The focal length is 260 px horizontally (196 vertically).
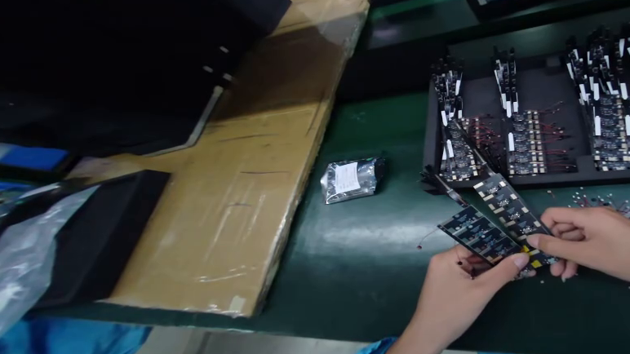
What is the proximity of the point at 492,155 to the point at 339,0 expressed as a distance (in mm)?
879

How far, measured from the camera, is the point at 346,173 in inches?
18.31

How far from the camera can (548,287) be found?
0.221 metres

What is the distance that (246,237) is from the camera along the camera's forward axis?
1.862 feet

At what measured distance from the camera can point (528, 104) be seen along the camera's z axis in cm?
28.0

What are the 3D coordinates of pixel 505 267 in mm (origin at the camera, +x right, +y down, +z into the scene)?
(170, 128, 218)

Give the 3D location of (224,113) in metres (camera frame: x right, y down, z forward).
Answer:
(-0.202, -0.213, 0.829)

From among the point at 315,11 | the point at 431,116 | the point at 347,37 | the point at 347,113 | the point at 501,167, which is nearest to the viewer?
the point at 501,167

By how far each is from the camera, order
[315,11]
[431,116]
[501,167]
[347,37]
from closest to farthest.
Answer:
[501,167], [431,116], [347,37], [315,11]

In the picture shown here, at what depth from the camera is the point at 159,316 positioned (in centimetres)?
64.0

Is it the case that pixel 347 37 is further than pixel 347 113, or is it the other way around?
pixel 347 37

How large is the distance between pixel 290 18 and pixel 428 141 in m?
0.870

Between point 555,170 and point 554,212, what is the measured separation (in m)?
0.092

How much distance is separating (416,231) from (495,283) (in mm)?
153

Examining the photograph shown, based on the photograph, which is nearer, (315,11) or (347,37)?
(347,37)

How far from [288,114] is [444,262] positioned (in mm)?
534

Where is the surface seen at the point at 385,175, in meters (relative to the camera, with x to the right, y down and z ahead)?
(0.102, 0.001, 0.441)

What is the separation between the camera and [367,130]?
51.8 centimetres

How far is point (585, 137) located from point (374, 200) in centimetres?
34.2

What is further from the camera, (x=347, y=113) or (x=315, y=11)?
(x=315, y=11)

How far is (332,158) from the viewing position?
530 mm

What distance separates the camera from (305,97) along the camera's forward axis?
0.647 metres

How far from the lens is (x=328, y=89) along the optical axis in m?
0.612
